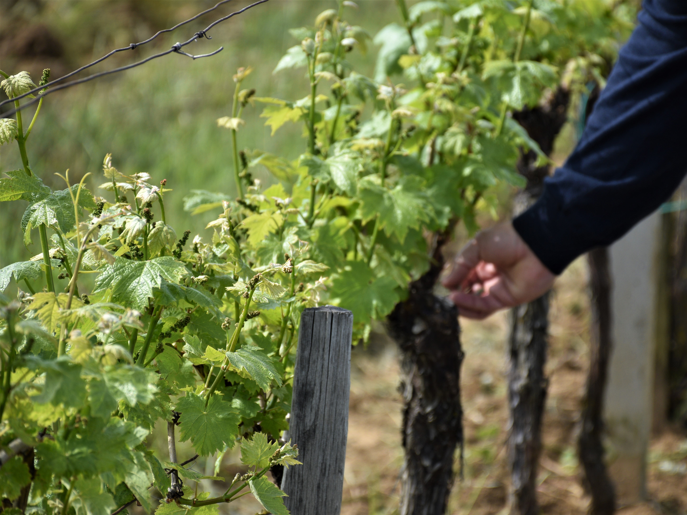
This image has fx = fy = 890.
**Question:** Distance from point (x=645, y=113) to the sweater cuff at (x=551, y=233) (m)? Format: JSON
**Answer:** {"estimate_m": 0.21}

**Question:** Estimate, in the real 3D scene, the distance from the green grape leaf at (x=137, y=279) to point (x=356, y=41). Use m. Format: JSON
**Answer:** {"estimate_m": 0.42}

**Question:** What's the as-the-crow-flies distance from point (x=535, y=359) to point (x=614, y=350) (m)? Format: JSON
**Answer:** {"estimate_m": 0.31}

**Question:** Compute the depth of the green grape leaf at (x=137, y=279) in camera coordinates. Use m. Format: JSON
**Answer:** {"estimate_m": 0.81}

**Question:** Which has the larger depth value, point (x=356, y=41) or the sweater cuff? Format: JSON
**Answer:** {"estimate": "sweater cuff"}

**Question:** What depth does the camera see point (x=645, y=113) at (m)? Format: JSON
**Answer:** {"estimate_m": 1.22}

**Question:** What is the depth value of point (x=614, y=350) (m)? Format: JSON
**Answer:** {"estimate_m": 1.87}

